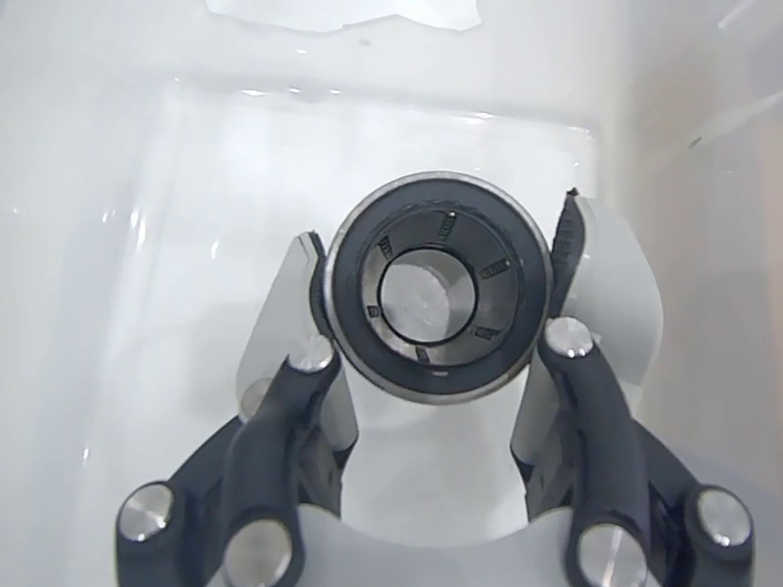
Width across the round black-and-steel bearing at pixel x=359, y=286, please.
1.9 in
I want to know how far the round black-and-steel bearing at pixel x=359, y=286 is from the camera.
4.1 in
